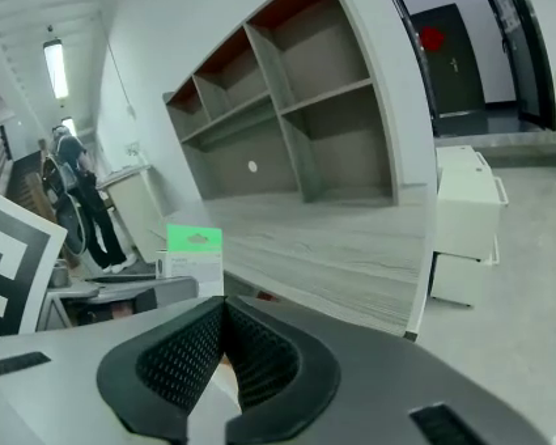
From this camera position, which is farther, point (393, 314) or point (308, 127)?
point (308, 127)

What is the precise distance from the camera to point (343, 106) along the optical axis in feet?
1.63

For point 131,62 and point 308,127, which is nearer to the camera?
point 308,127

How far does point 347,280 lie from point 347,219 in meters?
0.19

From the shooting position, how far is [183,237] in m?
0.17

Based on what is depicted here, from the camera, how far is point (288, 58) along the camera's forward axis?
1.581ft

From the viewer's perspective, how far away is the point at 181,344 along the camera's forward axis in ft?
0.22

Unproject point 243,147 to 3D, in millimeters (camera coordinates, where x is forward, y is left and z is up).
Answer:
(781, 136, 316)

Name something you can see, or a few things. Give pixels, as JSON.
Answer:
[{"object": "white drawer cabinet", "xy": [466, 221]}]

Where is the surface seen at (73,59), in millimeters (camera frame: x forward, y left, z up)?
(1053, 2327, 1921)

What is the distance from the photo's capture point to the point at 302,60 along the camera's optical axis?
46.9cm

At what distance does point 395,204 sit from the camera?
0.44 m

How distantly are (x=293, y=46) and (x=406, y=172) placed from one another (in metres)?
0.47

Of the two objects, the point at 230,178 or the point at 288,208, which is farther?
the point at 230,178

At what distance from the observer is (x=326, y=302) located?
0.886 ft

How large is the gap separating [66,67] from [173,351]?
128.48 inches

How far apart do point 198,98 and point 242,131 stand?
308 mm

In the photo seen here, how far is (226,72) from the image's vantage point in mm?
613
